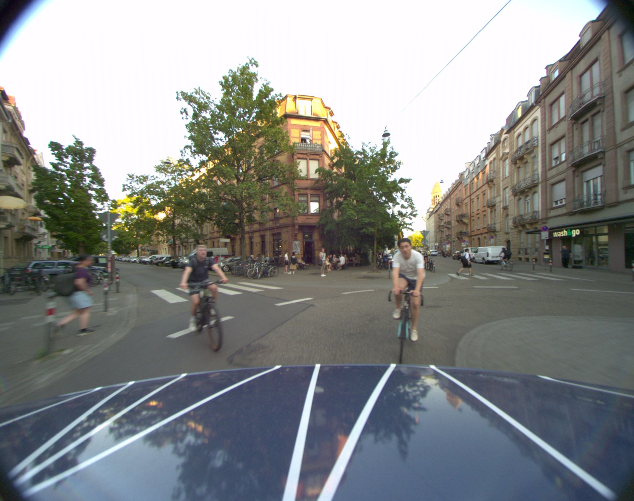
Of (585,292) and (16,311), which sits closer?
(16,311)

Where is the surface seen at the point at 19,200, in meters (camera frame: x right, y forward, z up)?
(-24.43, 18.23, 4.26)

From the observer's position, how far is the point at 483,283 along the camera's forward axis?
37.1ft

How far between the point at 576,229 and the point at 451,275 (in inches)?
377

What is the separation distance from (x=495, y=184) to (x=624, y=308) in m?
32.0

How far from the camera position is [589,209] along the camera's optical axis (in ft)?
49.8

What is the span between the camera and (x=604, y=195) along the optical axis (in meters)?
14.5

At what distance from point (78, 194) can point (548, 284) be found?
3335 cm

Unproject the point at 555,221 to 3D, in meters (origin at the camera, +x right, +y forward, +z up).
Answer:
(20.41, 19.13, 2.72)

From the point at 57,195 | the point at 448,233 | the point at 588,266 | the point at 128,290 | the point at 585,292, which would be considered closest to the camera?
the point at 585,292

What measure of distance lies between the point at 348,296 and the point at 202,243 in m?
40.5

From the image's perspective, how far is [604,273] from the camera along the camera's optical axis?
46.1 feet

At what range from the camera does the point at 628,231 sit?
13.2 metres

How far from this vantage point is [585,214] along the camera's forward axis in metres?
16.0

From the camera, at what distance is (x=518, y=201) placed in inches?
987

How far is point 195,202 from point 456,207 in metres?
54.8

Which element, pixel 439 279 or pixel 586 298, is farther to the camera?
pixel 439 279

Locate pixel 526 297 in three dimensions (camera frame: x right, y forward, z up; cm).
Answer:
(727, 776, -156)

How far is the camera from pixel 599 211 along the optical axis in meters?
14.9

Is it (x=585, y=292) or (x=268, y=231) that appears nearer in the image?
(x=585, y=292)

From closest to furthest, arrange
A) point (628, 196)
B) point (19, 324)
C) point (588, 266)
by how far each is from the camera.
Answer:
point (19, 324) < point (628, 196) < point (588, 266)

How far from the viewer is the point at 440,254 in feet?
197

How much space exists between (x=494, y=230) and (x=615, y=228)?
18146 millimetres
